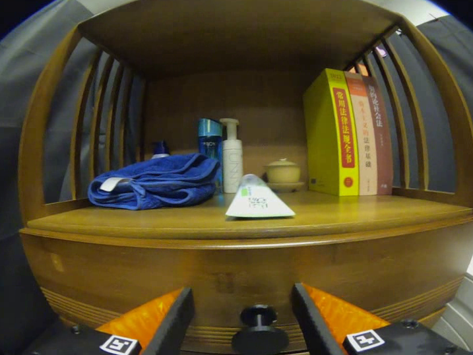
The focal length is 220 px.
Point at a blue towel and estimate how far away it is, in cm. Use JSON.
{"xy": [173, 181], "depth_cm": 26.4}
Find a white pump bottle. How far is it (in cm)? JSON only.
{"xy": [231, 146], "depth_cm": 47.1}
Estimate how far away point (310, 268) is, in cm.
14.7
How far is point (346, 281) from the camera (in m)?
0.148
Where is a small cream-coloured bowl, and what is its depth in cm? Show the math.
Pixel: (281, 169)
Opposite edges: (266, 170), (300, 170)
Apparent size = 300 - 266 = 34 px
Actual size ~ 7.3 cm
Depth = focal length * actual size / apparent size = 220 * 7.3 / 34 = 47.2 cm
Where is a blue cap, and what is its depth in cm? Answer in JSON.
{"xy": [208, 126], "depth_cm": 43.9}
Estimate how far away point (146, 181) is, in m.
0.265
